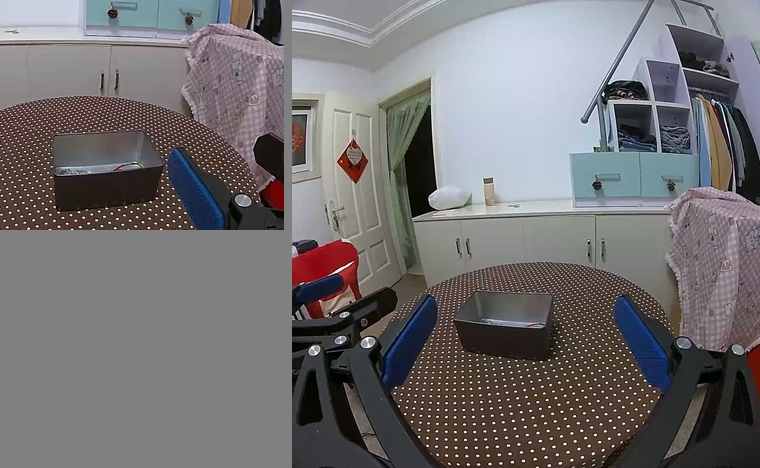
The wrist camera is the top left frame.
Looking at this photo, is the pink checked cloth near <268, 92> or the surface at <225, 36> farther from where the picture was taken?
surface at <225, 36>
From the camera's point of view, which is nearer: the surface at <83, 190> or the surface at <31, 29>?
surface at <83, 190>
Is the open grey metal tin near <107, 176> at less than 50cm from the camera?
Yes.
